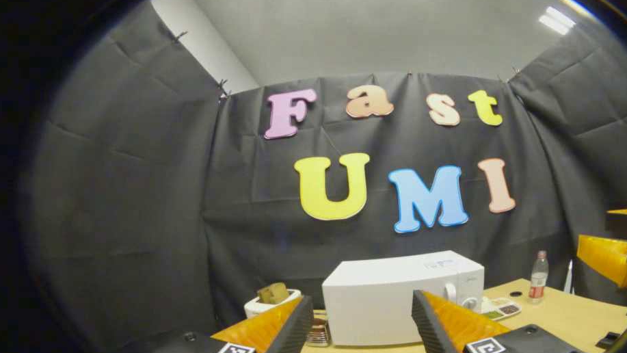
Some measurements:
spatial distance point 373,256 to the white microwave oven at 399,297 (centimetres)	41
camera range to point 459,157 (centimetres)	93
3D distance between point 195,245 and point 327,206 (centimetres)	67
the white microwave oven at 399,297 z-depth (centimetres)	44
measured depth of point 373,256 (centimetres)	85
